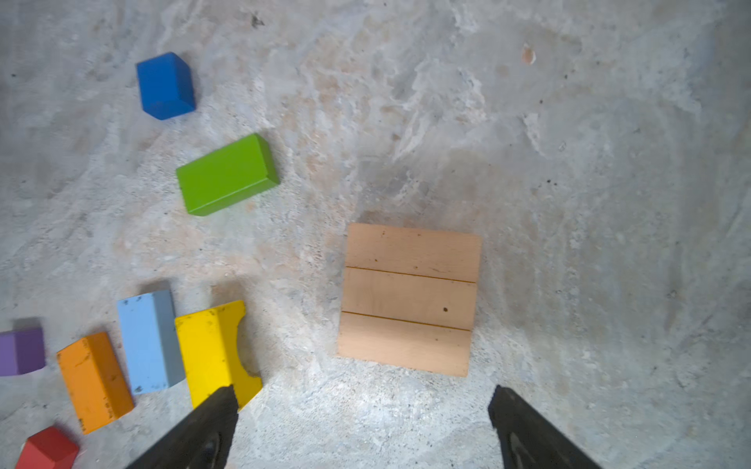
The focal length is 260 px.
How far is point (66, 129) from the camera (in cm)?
20.2
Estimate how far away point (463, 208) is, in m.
0.160
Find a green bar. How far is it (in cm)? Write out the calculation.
Location: (236, 171)
Edge pixels: (182, 194), (271, 157)
Span in pixels = √((271 - 182)² + (194 - 157)²) = 96 px
Physical span ≈ 6.2 cm
Depth = focal length · physical span / span in pixels = 260 · 6.2 / 96 = 16.8 cm
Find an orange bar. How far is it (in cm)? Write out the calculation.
Location: (92, 373)
Edge pixels: (78, 340), (110, 422)
Span in pixels = √((110 - 78)² + (422 - 340)²) = 88 px
Physical span ≈ 5.8 cm
Depth = focal length · physical span / span in pixels = 260 · 5.8 / 88 = 17.1 cm
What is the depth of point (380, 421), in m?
0.167
